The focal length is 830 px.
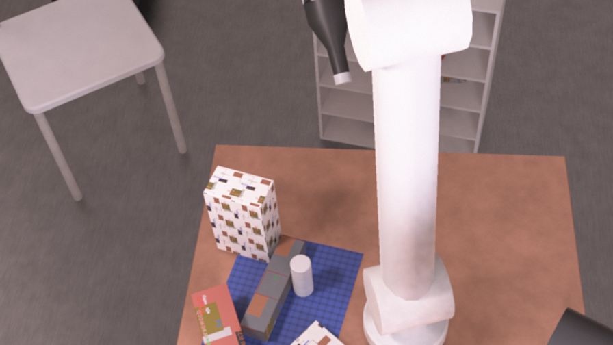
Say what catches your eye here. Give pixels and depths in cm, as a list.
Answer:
- cylinder [302, 275]: 139.3 cm
- box [271, 289]: 142.0 cm

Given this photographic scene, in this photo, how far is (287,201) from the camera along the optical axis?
1.582m

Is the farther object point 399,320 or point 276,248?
point 276,248

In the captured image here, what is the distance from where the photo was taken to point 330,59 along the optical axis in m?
1.451

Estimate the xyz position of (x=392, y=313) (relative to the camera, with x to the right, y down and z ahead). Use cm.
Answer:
(13.2, 21.7, 126.9)

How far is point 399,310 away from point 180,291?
52.83 inches

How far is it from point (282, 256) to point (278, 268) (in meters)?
0.026

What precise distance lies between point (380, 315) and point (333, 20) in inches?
20.11

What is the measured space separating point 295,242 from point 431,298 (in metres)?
0.301

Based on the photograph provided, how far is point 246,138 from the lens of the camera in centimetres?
284.8

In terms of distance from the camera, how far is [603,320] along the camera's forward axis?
7.744 feet

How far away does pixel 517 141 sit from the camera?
109.16 inches

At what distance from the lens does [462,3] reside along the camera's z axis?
0.901 metres

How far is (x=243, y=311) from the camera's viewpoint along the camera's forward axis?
1.443 m

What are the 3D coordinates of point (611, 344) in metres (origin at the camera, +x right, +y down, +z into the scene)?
(0.306, 0.172, 0.829)

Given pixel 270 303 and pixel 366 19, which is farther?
pixel 270 303

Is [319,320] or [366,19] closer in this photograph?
[366,19]

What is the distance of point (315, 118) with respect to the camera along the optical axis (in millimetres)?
2887
